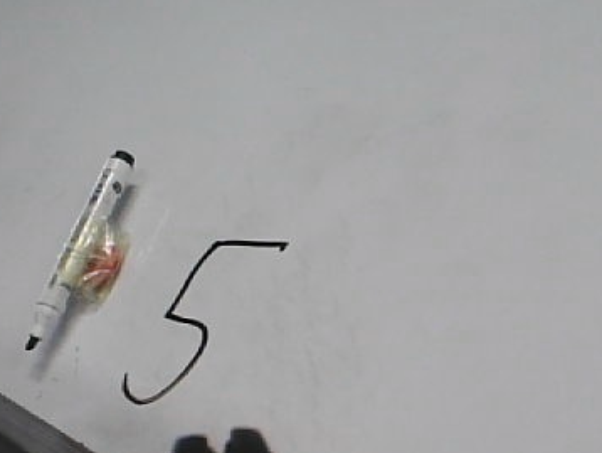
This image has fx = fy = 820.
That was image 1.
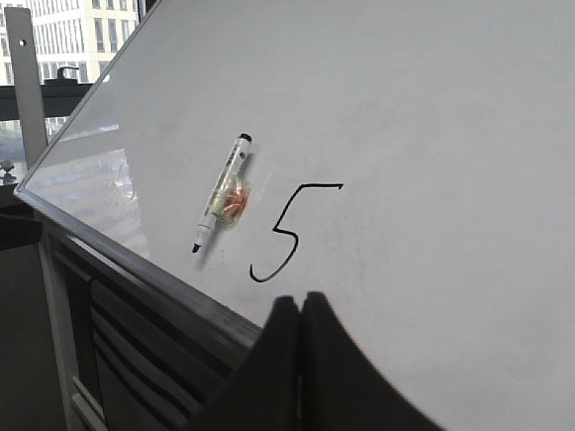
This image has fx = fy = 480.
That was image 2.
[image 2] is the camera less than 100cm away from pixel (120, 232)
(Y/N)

Y

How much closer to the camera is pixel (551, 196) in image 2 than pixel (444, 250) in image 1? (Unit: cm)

7.0cm

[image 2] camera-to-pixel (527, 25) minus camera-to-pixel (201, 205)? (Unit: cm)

-15.7cm

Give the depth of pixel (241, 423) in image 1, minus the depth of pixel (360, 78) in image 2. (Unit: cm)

-9.2cm

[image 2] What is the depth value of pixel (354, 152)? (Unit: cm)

43.0cm

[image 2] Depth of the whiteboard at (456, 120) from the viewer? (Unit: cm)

37.5cm

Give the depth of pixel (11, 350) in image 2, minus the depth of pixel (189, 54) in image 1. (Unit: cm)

40.8cm

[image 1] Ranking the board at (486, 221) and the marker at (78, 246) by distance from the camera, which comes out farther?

the marker

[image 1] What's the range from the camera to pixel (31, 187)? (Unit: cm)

56.8cm

